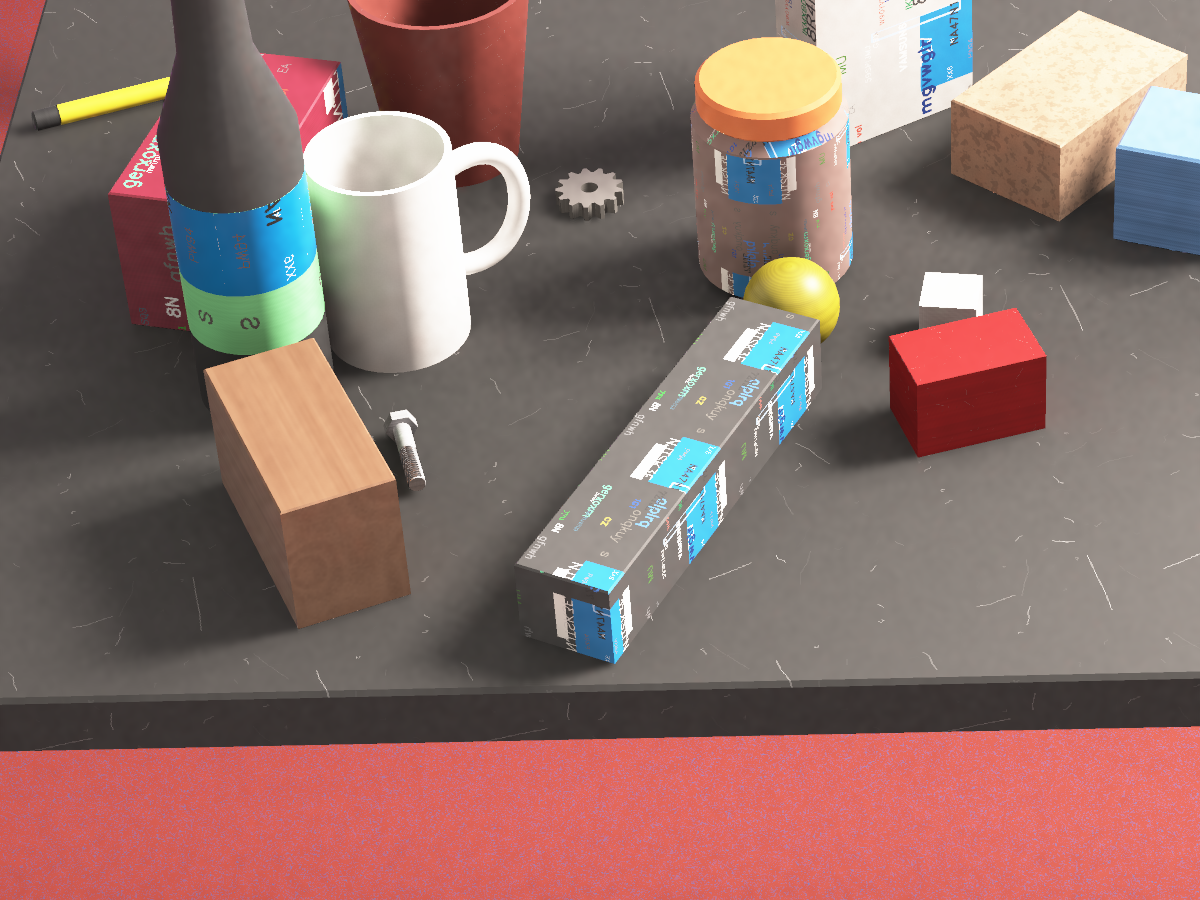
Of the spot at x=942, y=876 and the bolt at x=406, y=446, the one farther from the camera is the spot at x=942, y=876.
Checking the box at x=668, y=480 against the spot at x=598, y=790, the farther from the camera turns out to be the spot at x=598, y=790.
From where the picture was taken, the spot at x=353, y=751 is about 2.67 meters away.
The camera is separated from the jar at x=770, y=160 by 1.58 meters.
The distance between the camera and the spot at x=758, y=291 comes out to 1.59 meters.
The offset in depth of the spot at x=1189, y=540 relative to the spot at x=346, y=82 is -0.31 meters.
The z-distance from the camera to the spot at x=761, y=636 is 1.47 meters.
